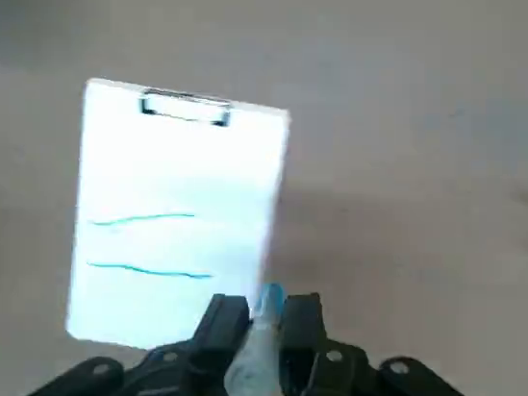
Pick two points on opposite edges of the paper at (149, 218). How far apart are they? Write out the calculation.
True size ≈ 22.2 cm
Endpoints: (77, 207), (270, 237)
Size in the image = √((270 - 77)² + (237 - 207)²) = 195 px
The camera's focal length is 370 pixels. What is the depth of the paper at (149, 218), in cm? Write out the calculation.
Depth = focal length · true size / size in the image = 370 · 22.2 / 195 = 42.1 cm
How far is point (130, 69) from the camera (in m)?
0.40
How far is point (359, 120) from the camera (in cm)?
40.6
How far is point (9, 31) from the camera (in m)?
0.39
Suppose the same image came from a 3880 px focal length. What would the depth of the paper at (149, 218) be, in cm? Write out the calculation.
Depth = focal length · true size / size in the image = 3880 · 22.2 / 195 = 441.7 cm
